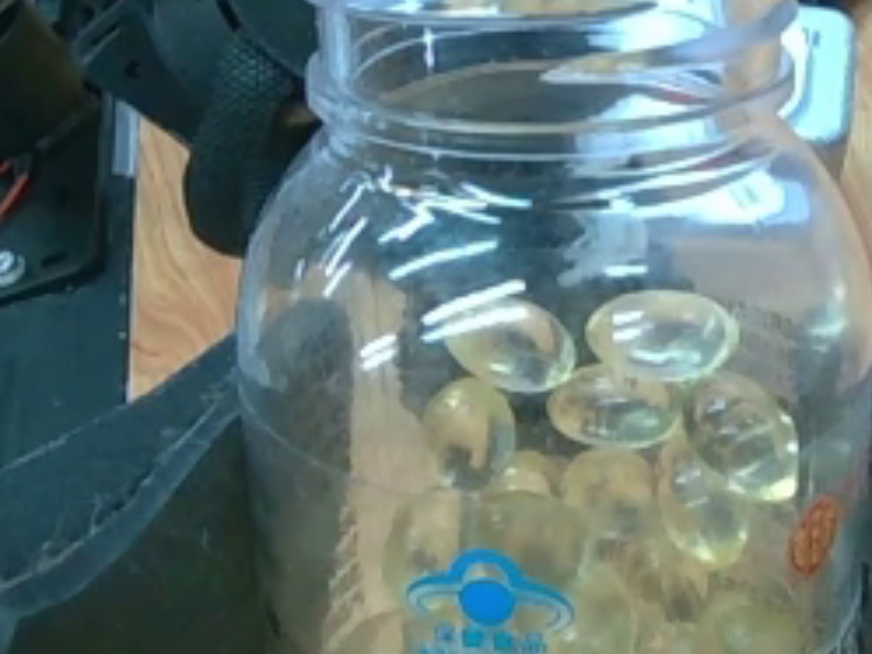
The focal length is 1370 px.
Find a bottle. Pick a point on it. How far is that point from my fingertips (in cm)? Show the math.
Where the fingertips would meet: at (575, 328), depth ~ 14.9 cm
Bottle: at (562, 330), depth ~ 8.6 cm
Ahead = object depth - fingertip depth = 8.6 - 14.9 = -6.3 cm
Right of the fingertips ~ 0.2 cm
Down from the fingertips ~ -0.8 cm
Distance = sqrt(ahead**2 + right**2 + down**2) = sqrt((-6.3)**2 + 0.2**2 + (-0.8)**2) = 6.4 cm
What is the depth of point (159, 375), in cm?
50.0
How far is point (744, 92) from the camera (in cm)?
9.0
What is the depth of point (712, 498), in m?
0.089
